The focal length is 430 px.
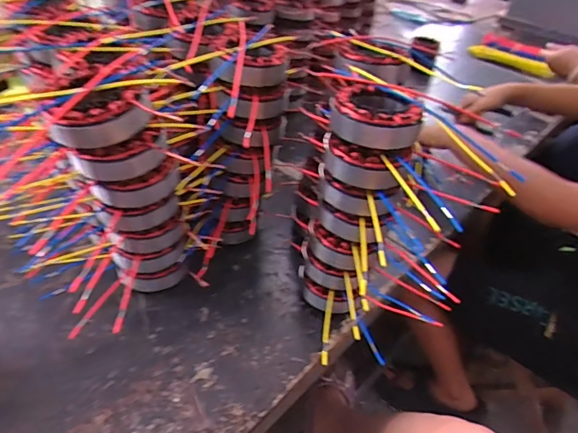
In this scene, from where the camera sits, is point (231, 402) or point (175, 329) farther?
point (175, 329)

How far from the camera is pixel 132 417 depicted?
418mm

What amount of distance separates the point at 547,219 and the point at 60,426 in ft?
2.62

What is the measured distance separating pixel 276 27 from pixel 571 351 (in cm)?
77.9

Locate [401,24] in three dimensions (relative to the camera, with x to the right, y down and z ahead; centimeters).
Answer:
(37.9, -65.0, 144.2)

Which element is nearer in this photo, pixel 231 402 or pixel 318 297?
pixel 231 402

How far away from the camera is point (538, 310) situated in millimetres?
729

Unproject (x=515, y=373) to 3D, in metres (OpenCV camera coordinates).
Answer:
(0.445, 0.308, 0.838)

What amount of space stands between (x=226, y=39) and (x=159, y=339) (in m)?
0.35

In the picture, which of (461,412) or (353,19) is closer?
(461,412)

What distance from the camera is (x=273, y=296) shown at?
55.1 cm

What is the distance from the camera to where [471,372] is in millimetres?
1102

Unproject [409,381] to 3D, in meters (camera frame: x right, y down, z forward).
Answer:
(0.271, 0.372, 0.962)

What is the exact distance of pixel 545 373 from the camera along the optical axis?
0.76 meters

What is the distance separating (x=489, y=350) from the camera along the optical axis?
0.81 metres

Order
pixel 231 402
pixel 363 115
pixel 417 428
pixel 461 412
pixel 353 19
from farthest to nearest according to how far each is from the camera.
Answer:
pixel 353 19, pixel 461 412, pixel 417 428, pixel 231 402, pixel 363 115

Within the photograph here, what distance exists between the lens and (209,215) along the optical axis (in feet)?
1.84

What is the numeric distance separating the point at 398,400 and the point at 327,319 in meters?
0.64

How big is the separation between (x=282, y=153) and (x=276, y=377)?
47.3 centimetres

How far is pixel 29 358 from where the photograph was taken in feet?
1.48

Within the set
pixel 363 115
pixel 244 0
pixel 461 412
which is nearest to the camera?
pixel 363 115

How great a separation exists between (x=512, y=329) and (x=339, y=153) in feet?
1.85

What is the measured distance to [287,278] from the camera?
1.870 feet
